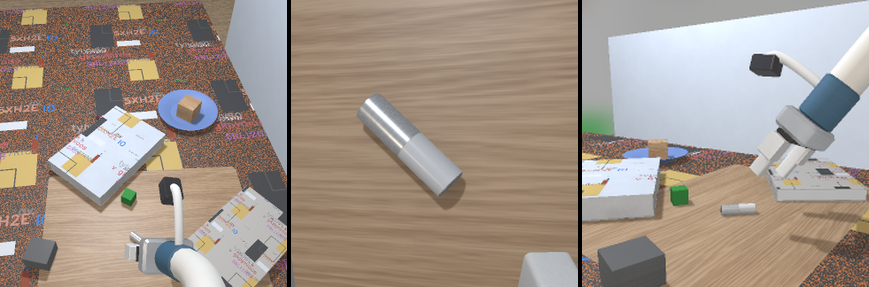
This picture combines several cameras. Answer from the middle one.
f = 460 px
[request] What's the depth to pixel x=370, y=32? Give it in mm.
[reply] 211 millimetres
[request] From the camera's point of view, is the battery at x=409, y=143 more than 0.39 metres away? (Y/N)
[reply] N
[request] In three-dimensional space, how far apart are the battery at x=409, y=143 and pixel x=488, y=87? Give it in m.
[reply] 0.042 metres
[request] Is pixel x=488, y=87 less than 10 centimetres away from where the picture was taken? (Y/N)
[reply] N
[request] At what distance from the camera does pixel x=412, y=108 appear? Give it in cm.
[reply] 20.5 centimetres
